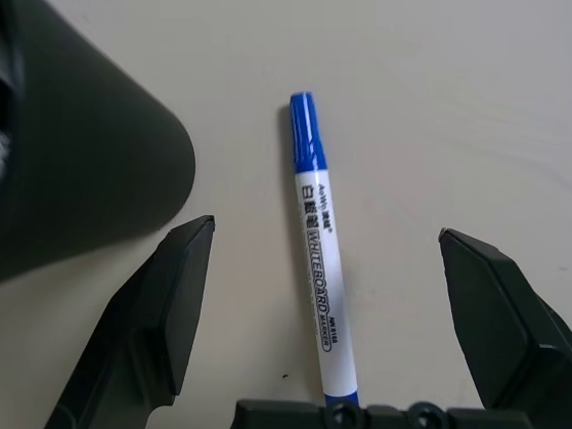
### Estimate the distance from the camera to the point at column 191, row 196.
17 cm

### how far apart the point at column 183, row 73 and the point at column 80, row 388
13 cm

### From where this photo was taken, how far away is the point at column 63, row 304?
17 cm

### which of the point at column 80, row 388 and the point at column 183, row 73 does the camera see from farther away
The point at column 183, row 73

